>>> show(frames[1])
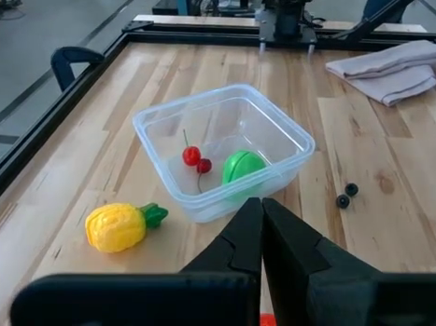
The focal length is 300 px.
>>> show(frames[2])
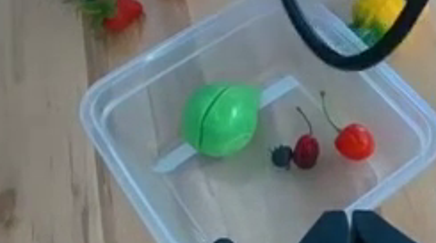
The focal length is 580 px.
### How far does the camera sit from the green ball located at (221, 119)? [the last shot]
37.5 cm.

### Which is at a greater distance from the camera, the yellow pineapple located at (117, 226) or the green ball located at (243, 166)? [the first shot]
The green ball sits farther back.

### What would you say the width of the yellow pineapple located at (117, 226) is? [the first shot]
Best guess: 4.5 cm.

